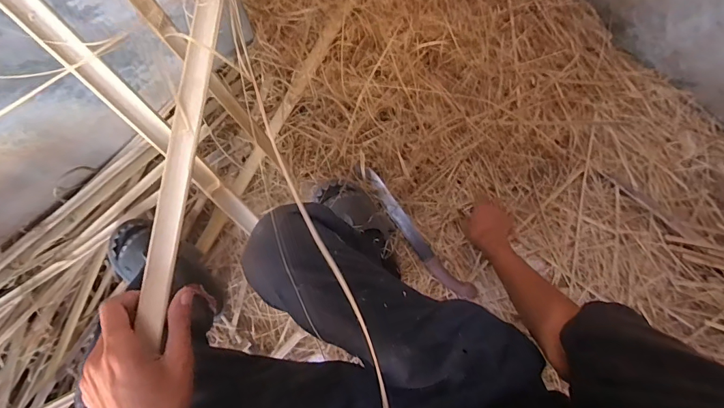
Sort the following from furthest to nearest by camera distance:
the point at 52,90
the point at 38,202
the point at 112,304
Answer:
the point at 38,202, the point at 52,90, the point at 112,304

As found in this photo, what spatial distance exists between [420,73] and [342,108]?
0.647 ft

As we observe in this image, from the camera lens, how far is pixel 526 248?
95.2 cm

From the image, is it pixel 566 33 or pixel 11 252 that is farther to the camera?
pixel 566 33

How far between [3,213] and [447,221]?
94.5 cm

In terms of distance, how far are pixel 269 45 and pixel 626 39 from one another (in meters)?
0.91

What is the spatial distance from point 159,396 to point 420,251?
2.204 feet

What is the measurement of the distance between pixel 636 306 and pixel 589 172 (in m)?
0.33

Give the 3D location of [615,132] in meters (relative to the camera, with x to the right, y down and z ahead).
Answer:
(0.621, -0.177, 0.994)

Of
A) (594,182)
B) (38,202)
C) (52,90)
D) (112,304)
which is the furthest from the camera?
(594,182)

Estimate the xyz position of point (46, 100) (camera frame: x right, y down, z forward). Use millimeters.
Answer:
(-562, -185, 721)

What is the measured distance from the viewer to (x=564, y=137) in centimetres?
97.3

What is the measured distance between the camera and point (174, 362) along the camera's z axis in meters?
0.37

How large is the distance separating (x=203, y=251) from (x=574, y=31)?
1076 mm

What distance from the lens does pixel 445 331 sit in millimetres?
524

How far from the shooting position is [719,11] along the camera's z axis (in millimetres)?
858

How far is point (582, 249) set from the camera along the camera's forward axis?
0.96m

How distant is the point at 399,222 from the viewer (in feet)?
3.10

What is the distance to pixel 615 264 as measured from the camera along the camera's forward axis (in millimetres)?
956

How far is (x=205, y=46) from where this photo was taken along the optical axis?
407mm

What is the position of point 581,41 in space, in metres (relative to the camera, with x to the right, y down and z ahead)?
(0.566, -0.418, 1.042)

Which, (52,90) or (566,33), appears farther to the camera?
(566,33)

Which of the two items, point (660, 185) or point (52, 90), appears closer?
point (52, 90)
